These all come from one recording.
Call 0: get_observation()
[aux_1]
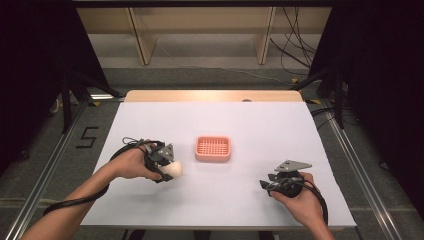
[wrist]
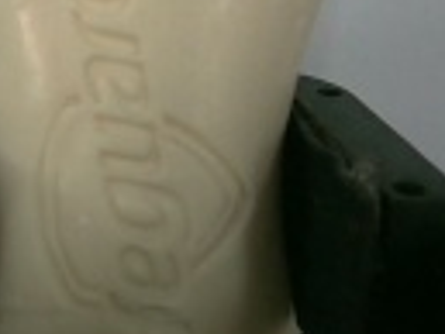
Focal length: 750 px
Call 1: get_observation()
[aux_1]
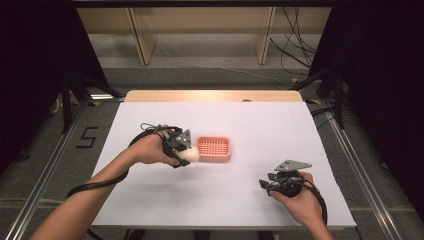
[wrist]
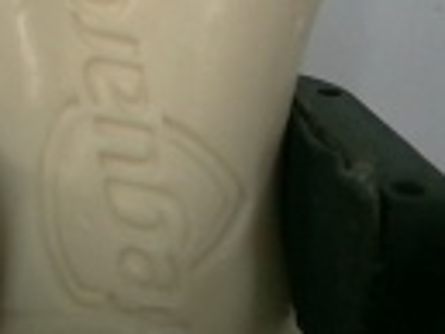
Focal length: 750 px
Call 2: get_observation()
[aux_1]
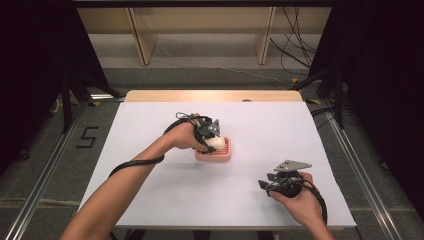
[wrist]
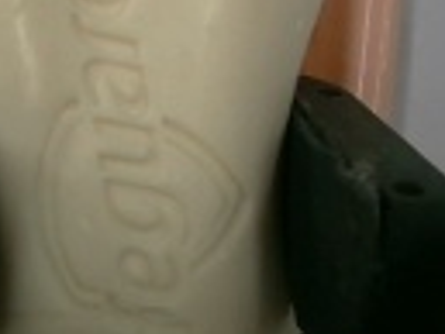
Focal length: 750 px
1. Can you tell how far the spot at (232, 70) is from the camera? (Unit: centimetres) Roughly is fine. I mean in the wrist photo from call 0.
It's about 8cm away.
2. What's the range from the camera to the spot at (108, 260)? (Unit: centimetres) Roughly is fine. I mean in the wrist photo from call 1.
8cm from the camera.
